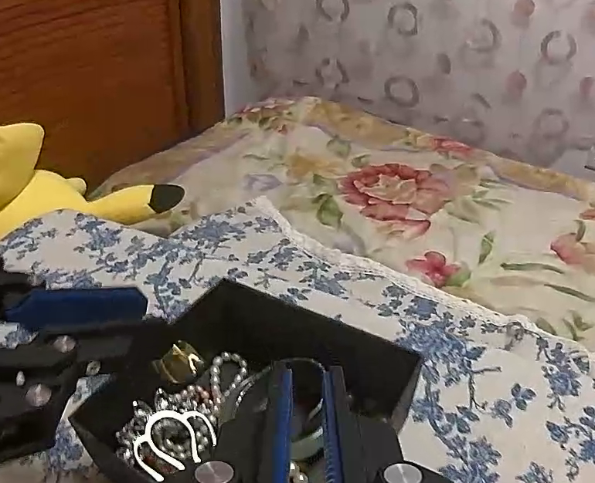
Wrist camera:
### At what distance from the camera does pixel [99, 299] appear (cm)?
18.1 cm

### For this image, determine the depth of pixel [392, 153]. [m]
1.253 m

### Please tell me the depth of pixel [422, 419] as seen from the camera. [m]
0.261 m

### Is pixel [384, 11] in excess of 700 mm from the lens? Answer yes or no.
yes

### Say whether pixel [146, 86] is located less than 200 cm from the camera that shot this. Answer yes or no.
yes

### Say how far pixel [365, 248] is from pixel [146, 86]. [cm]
75.1 cm

